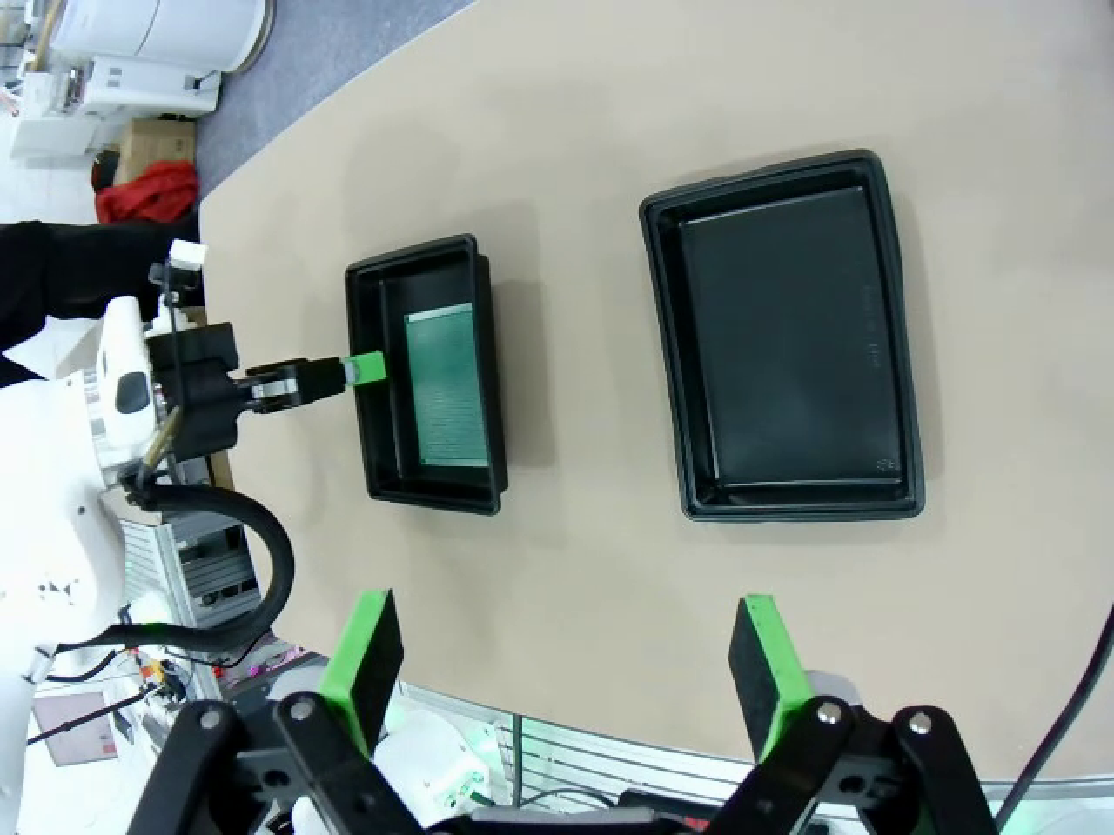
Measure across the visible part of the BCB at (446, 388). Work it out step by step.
True span ~ 12.0 cm
Opposite edges: (438, 309), (454, 465)
Span in pixels = sqrt((454 - 438)**2 + (465 - 309)**2) = 157 px
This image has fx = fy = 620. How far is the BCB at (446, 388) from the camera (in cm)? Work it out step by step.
Depth = focal length * true span / span in pixels = 620 * 12.0 / 157 = 47.4 cm
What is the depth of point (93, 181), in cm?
213.0
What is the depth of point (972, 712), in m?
0.298
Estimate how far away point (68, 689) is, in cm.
182.3
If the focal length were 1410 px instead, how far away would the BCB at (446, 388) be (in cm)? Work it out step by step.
Depth = focal length * true span / span in pixels = 1410 * 12.0 / 157 = 107.8 cm
